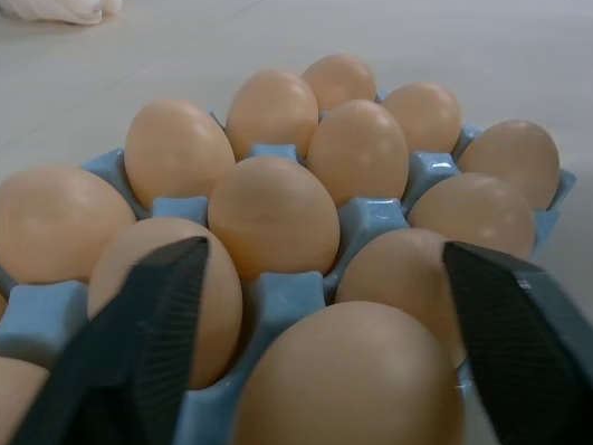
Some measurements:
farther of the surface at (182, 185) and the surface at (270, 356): surface at (182, 185)
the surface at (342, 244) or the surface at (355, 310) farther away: surface at (342, 244)
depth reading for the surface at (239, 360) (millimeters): 111
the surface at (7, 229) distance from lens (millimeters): 126
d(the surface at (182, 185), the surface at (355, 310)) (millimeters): 92
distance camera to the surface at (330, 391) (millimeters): 77
